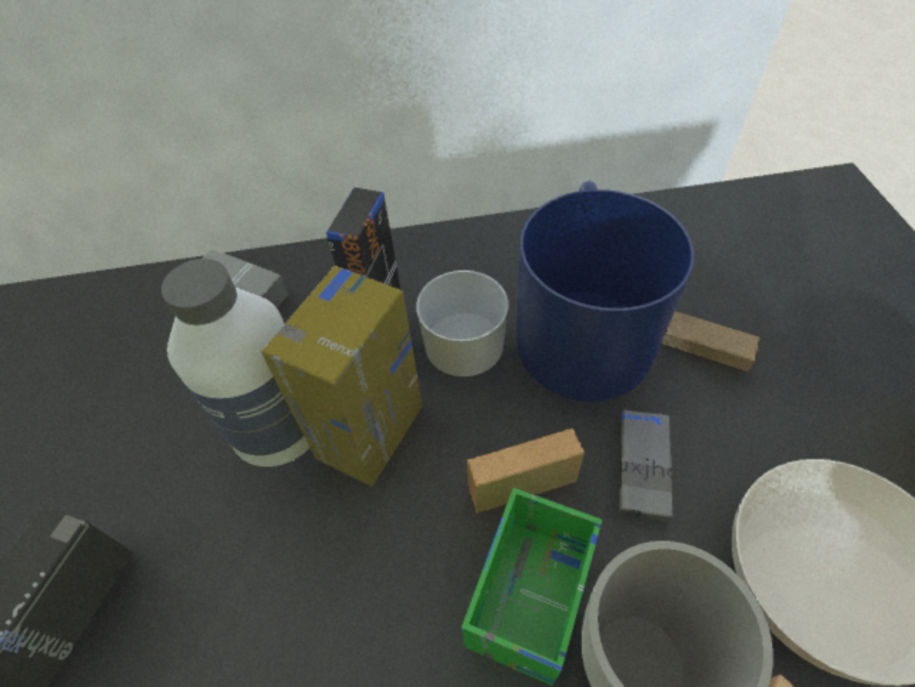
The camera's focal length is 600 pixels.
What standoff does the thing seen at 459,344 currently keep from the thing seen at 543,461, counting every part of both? 7.2 centimeters.
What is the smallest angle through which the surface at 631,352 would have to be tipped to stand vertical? 1°.
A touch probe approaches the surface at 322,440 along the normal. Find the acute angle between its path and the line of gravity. 90°.
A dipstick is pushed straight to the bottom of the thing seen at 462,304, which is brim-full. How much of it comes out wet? 4.0 centimeters.
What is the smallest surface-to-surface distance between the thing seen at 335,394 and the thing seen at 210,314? 0.8 centimeters.
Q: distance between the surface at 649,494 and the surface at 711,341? 11.7 centimeters.
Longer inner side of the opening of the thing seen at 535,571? 6.5 centimeters.
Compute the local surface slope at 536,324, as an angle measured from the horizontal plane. 89°.
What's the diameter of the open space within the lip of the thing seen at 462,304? 5.5 centimeters.
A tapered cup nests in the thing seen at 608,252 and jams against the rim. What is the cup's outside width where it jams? 9.2 centimeters.
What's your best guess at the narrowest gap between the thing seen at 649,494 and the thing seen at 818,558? 3.0 centimeters.
